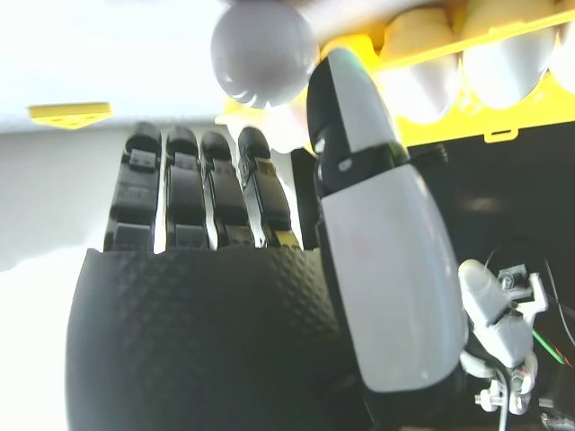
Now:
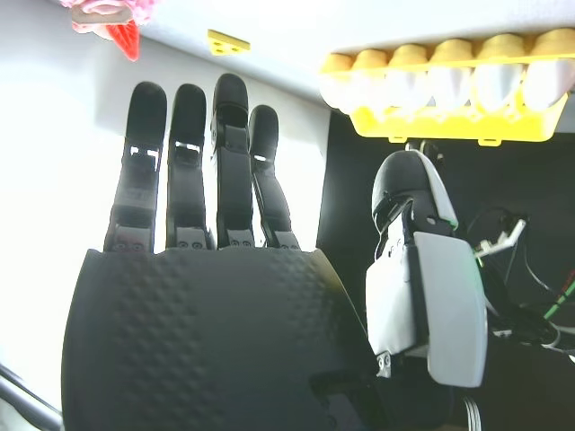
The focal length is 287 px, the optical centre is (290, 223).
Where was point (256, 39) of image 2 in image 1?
[112, 94]
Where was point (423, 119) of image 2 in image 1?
[396, 124]
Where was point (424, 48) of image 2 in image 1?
[367, 36]
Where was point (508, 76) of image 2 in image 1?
[532, 55]
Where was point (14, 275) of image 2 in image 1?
out of view
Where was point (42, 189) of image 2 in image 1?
out of view
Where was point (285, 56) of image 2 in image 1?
[175, 97]
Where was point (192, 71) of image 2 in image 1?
[73, 148]
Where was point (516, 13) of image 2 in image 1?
out of view
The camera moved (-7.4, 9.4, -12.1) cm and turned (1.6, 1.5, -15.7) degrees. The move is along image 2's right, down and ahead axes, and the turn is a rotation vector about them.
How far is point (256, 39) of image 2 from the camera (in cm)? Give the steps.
Match in image 1: (112, 94)
Lens distortion: too large to triangulate
Depth ≈ 34.4 cm
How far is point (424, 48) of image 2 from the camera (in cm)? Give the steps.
Match in image 1: (367, 36)
Lens distortion: too large to triangulate
Depth ≈ 29.7 cm
